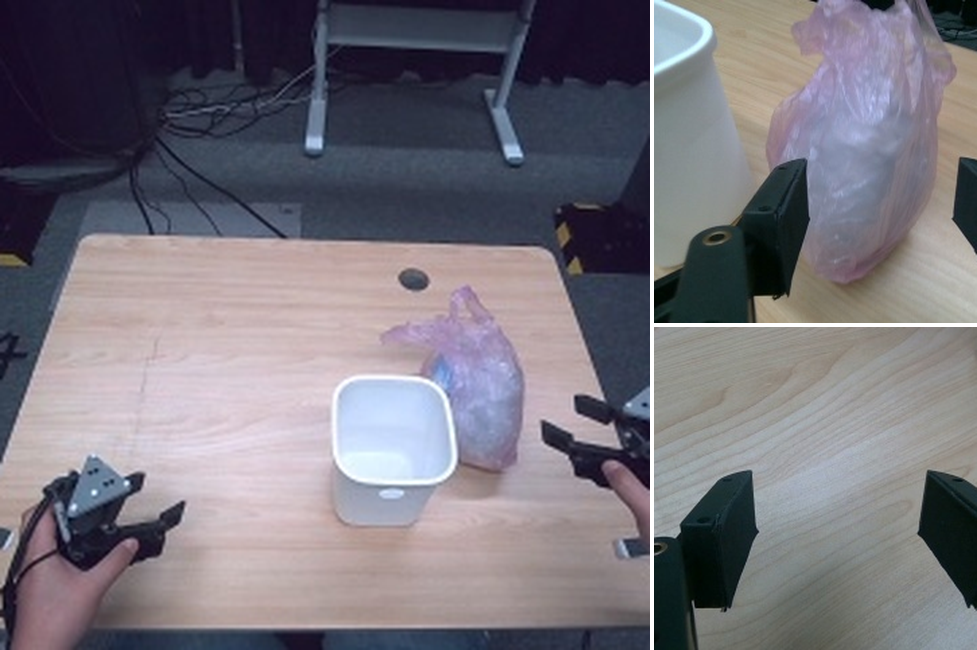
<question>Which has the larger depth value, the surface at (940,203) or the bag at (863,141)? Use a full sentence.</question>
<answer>Measured from the camera, the farther of the surface at (940,203) and the bag at (863,141) is the surface at (940,203).</answer>
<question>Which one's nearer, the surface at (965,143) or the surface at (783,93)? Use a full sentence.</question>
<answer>Between the surface at (965,143) and the surface at (783,93), the one more in the foreground is the surface at (965,143).</answer>
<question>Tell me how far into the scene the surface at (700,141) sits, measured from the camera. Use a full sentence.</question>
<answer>The range from the camera to the surface at (700,141) is 7.9 in.</answer>
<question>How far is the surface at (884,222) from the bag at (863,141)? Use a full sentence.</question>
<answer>The distance separating the surface at (884,222) and the bag at (863,141) is roughly 2.1 in.</answer>
